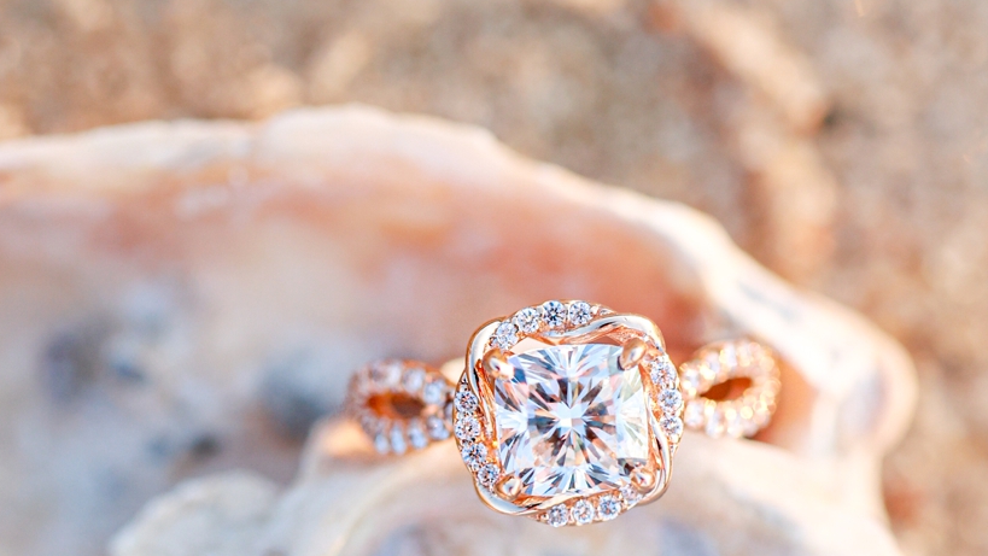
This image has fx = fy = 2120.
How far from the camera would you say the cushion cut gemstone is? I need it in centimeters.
9.6
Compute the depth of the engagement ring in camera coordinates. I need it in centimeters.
9.6
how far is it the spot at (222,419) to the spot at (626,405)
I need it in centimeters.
3.2
